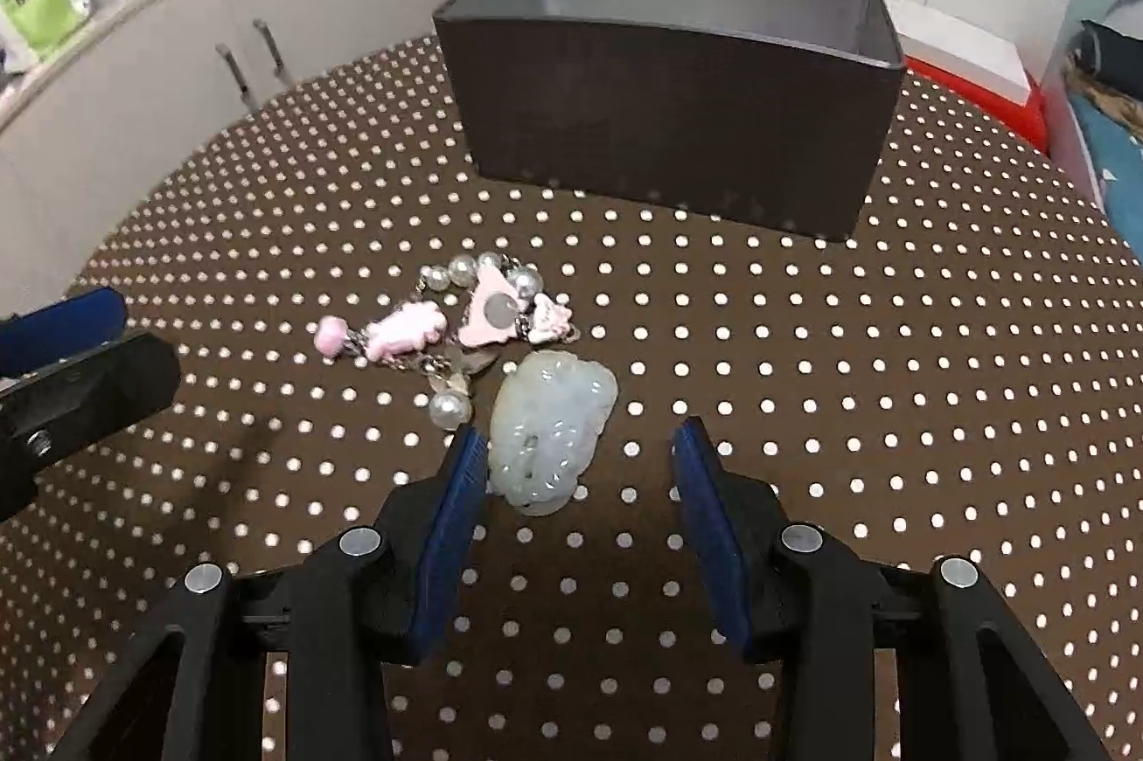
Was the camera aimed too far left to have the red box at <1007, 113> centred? Yes.
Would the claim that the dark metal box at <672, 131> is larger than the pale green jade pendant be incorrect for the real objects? No.
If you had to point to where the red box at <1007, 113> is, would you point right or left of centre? Right.
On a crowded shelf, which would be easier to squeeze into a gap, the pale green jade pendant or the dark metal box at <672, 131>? The pale green jade pendant.
